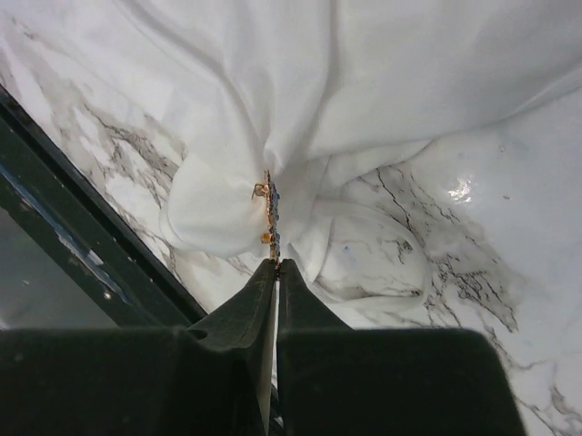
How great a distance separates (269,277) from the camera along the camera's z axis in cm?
12.3

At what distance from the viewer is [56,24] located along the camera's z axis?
19.9cm

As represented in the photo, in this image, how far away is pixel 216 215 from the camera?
0.165 metres

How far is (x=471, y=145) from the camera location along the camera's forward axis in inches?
5.41

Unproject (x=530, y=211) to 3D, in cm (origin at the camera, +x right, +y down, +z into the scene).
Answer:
(9.4, -0.3, 14.1)

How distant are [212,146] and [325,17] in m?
0.070

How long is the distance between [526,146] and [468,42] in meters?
0.051

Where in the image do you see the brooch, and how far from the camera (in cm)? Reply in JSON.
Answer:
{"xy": [270, 213], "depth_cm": 15.0}

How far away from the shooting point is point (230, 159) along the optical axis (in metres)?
0.157

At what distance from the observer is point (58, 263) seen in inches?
14.66

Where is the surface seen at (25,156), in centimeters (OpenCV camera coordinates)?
(-22.5, -5.3, 29.7)

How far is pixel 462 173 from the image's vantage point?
145 millimetres

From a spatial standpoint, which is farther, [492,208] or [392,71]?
[492,208]

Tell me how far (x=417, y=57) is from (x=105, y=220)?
272 millimetres

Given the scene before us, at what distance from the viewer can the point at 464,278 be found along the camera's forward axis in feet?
0.560

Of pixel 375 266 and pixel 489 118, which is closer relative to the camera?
pixel 489 118

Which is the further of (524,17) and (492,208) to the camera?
(492,208)

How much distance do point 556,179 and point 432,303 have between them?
8.5cm
